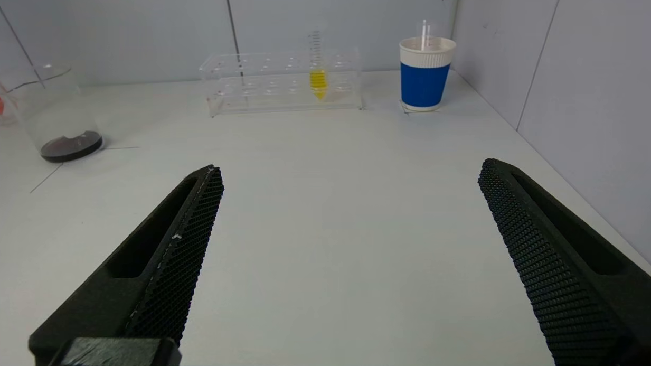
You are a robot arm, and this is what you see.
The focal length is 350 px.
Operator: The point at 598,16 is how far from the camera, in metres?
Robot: About 0.316 m.
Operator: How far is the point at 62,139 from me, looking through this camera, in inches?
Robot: 16.9 in from the camera.
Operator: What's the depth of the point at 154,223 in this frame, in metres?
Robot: It's about 0.093 m away.
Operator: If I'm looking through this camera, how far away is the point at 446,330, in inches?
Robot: Estimated at 9.2 in.
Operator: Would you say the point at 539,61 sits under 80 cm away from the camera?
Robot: yes
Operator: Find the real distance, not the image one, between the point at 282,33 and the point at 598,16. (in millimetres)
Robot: It's about 473 mm.
